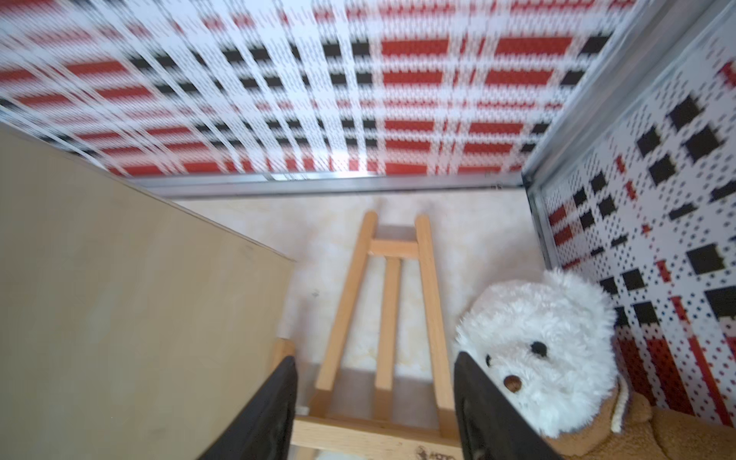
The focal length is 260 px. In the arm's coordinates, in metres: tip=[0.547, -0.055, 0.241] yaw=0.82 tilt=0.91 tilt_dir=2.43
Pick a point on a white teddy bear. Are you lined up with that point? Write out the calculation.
White teddy bear: pixel (538, 343)
Going straight down, the gripper lands at: (380, 363)
Error right in the image: about 0.136 m
Error up in the image: about 0.017 m
Image right, in the arm's axes = (cos(yaw), sin(yaw)) = (cos(0.82), sin(0.82)) = (0.682, 0.731)
Image up, in the arm's axes = (-sin(yaw), cos(yaw)) = (-0.731, 0.682)
Move = error right * image right + error up * image up = 0.136 * (0.682, 0.731) + 0.017 * (-0.731, 0.682) = (0.080, 0.111) m
Target = tip + move = (0.547, -0.055) + (0.080, 0.111) = (0.627, 0.056) m
Length of the move = sqrt(0.080^2 + 0.111^2) = 0.137 m
Lined up (within 0.02 m)? 0.137 >= 0.02, so no
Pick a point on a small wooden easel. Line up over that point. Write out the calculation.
Small wooden easel: pixel (392, 278)
Going straight down, the gripper lands at: (380, 363)
Error right in the image: about 0.016 m
Error up in the image: about 0.091 m
Image right, in the arm's axes = (cos(yaw), sin(yaw)) = (cos(0.82), sin(0.82)) = (0.682, 0.731)
Image up, in the arm's axes = (-sin(yaw), cos(yaw)) = (-0.731, 0.682)
Move = error right * image right + error up * image up = 0.016 * (0.682, 0.731) + 0.091 * (-0.731, 0.682) = (-0.056, 0.074) m
Target = tip + move = (0.547, -0.055) + (-0.056, 0.074) = (0.491, 0.019) m
Length of the move = sqrt((-0.056)^2 + 0.074^2) = 0.093 m
Lined up before moving (within 0.02 m)? 0.093 >= 0.02, so no
